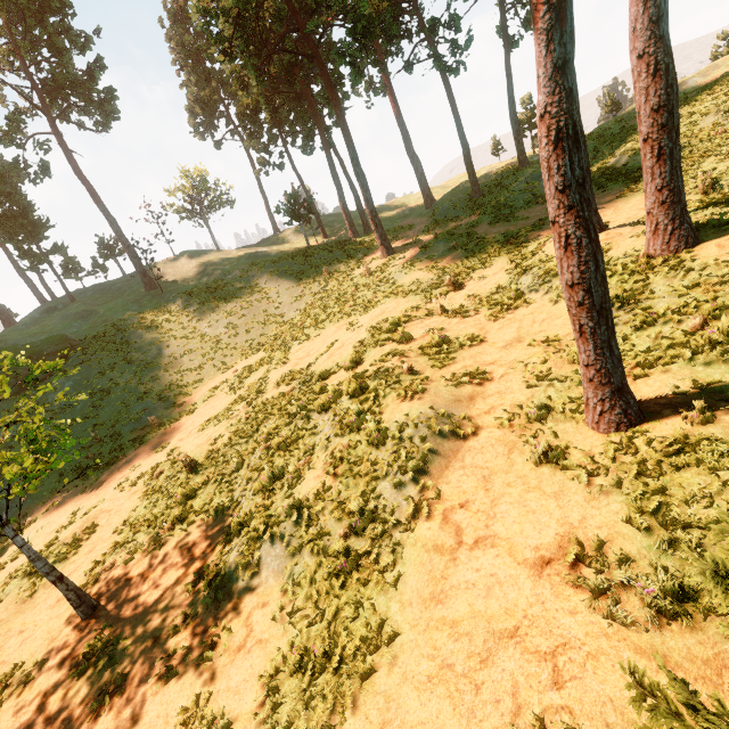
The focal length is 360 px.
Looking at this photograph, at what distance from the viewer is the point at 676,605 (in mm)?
3906

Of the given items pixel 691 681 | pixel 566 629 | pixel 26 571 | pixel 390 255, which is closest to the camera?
pixel 691 681

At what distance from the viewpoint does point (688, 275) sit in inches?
339

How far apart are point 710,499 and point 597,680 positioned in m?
2.60

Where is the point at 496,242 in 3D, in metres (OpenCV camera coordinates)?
(6.92, -6.44, 19.17)

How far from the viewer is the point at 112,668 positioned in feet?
25.4

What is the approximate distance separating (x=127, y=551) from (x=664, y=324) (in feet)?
51.7

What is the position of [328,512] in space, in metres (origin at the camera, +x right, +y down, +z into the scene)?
(-0.78, 3.19, 7.89)

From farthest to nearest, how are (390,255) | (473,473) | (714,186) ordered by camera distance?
1. (390,255)
2. (714,186)
3. (473,473)

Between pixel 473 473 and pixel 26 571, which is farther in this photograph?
pixel 26 571

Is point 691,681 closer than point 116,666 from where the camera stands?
Yes

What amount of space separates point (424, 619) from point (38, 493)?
80.6 feet

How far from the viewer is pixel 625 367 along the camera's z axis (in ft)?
25.0

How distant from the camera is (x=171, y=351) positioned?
27.2 m

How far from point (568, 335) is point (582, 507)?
5677mm

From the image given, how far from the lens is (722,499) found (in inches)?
176

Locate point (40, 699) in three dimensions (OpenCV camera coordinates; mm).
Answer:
(-6960, 7204, 7828)

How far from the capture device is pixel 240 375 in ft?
71.5

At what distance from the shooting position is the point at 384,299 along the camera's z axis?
19.6m

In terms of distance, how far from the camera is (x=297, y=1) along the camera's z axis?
2712cm

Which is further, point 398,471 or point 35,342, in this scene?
point 35,342

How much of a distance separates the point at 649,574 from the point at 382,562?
3.76 m

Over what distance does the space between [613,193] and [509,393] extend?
16273mm
